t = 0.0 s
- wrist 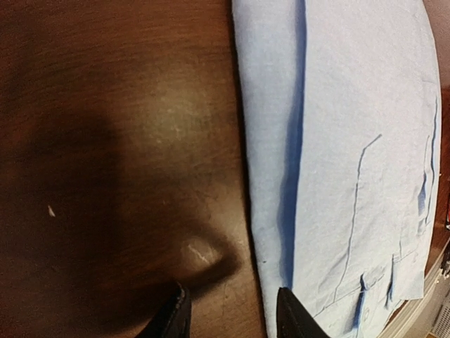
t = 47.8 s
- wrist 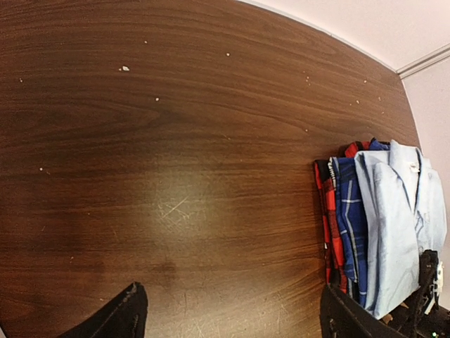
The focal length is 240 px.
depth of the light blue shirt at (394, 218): 0.243m.
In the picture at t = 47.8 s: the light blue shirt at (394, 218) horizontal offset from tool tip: Right 0.200m.
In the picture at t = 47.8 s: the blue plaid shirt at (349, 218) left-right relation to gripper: Right.
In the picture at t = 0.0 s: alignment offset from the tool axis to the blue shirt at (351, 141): Right 0.063m and up 0.056m.
